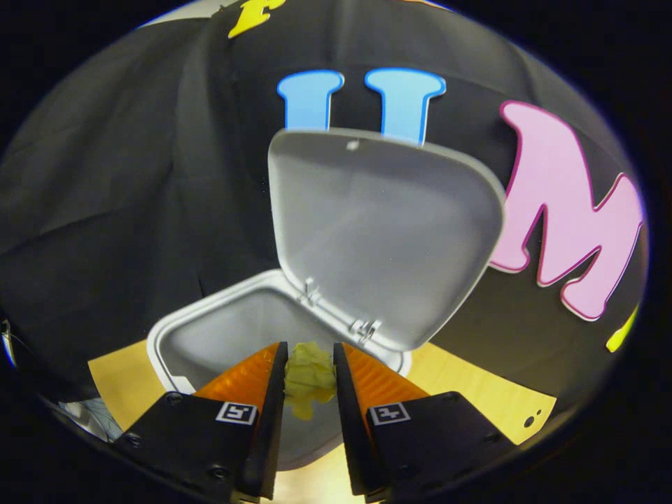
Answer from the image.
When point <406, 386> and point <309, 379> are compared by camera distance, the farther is point <309, 379>.
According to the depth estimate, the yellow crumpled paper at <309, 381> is 10.7 centimeters from the camera.
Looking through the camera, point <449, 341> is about 42.3 centimeters away.
